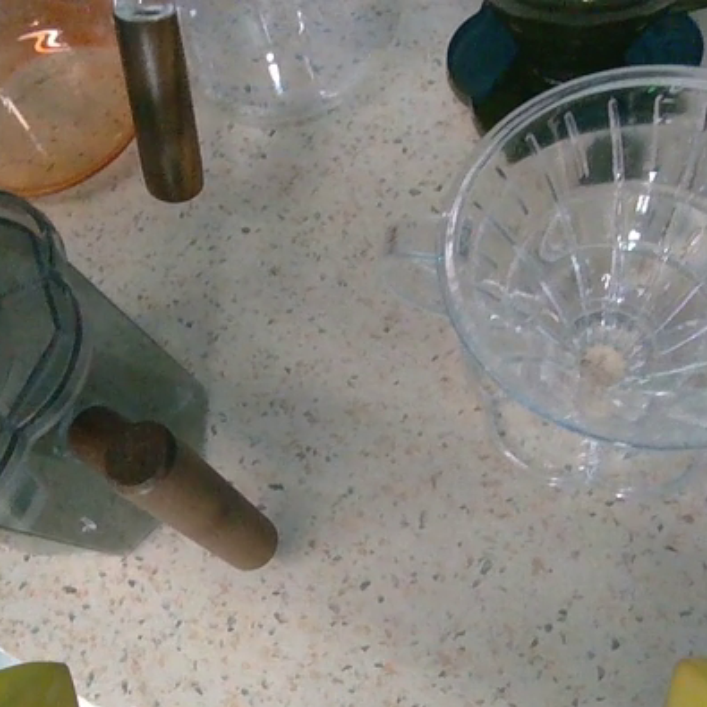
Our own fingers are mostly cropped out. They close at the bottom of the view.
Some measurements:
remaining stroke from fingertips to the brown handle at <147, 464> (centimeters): 8
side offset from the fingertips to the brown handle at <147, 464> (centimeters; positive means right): -5
